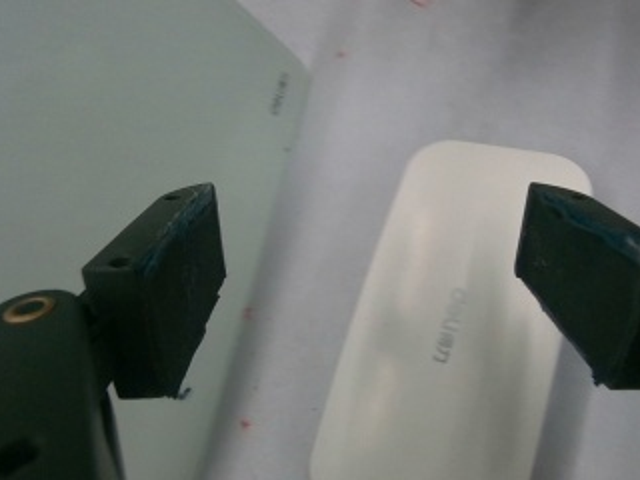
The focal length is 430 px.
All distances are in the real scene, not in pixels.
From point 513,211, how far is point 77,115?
14.5cm

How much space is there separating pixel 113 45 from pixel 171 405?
0.127 metres

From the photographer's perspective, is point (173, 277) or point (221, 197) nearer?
point (173, 277)

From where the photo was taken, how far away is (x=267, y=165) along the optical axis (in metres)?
0.195

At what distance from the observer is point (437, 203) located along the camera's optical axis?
0.154 metres

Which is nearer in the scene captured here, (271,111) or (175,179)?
(175,179)

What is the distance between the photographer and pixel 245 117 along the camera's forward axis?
0.186 metres

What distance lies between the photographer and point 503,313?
0.137 metres

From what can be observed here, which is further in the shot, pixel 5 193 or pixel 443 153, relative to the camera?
pixel 443 153

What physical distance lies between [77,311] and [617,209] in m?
0.163

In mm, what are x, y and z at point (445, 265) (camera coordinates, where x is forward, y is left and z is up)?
(149, -44, -9)

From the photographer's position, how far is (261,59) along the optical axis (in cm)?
19.4

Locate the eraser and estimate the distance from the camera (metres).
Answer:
[455,321], 0.142 metres

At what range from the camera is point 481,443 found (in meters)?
0.129

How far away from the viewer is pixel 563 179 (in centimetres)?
14.2

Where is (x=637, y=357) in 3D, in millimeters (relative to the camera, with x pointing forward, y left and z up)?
(70, -54, -20)

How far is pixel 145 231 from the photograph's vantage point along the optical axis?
0.281 feet

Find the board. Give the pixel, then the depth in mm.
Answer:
[95,129], 143 mm

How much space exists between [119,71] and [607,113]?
17.7cm
